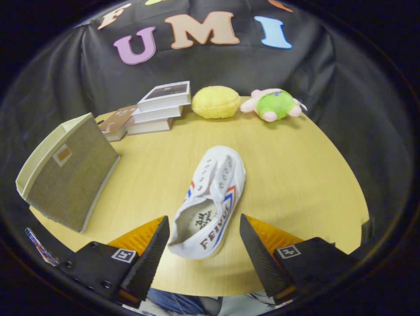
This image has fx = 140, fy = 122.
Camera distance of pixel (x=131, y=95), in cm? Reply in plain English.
The z-distance from the camera to pixel (x=131, y=95) is 77.5 cm.

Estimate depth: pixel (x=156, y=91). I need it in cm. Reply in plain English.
Looking through the camera, pixel (x=156, y=91) is about 50.9 cm away.

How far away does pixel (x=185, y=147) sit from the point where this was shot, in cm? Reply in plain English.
In this image, the depth of pixel (x=185, y=147) is roughly 37.4 cm.

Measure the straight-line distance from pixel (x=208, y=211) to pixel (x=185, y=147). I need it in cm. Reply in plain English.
The distance from pixel (x=208, y=211) to pixel (x=185, y=147) is 21.4 cm.

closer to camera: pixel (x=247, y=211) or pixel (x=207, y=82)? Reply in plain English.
Between pixel (x=247, y=211) and pixel (x=207, y=82), the one closer to the camera is pixel (x=247, y=211).

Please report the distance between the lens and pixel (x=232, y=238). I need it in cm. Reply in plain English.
In camera coordinates, pixel (x=232, y=238) has a depth of 19.4 cm.

